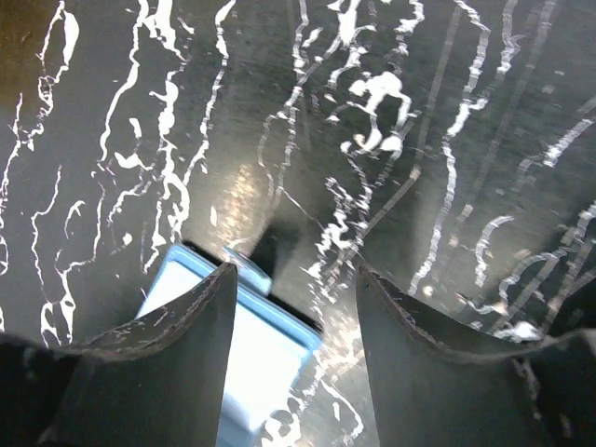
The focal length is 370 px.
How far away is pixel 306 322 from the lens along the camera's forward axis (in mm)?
217

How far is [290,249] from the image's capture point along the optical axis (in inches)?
8.29

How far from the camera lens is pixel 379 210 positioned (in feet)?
0.653

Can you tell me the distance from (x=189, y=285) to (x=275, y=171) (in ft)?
0.277

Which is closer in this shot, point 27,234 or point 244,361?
point 244,361

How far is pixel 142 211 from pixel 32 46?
116 millimetres

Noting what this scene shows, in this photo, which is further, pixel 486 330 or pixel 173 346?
pixel 486 330

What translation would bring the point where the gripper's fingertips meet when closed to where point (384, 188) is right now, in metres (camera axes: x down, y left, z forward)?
(-0.040, -0.046, 0.047)

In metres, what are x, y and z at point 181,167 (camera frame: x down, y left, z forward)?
(-0.035, 0.070, 0.212)

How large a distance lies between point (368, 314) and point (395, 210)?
3.45 inches

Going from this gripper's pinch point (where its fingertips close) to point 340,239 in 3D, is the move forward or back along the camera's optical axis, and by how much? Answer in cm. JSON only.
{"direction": "forward", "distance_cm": 5.6}

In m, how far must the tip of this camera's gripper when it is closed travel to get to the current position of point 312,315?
0.074

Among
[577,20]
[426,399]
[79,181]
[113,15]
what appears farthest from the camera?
[79,181]

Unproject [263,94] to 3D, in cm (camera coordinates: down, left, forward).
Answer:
(-7.2, 2.1, 19.8)

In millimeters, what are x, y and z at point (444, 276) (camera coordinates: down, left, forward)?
(27, -78, 200)

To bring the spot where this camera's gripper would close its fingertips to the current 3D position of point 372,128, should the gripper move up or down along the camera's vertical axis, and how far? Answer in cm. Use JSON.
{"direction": "up", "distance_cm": 7.1}

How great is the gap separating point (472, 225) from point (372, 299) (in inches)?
4.08

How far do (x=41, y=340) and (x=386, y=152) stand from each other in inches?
10.27

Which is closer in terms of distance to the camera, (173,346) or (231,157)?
(173,346)

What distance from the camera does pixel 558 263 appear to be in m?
0.189

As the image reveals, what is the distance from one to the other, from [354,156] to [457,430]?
6.00 inches

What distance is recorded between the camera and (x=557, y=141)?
0.179 meters

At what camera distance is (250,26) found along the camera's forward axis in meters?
0.193

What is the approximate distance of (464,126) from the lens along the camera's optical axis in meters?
0.185

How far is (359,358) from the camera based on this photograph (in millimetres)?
216

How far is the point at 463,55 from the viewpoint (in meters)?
0.179

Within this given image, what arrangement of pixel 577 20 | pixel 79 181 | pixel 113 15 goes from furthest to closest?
pixel 79 181 > pixel 113 15 > pixel 577 20
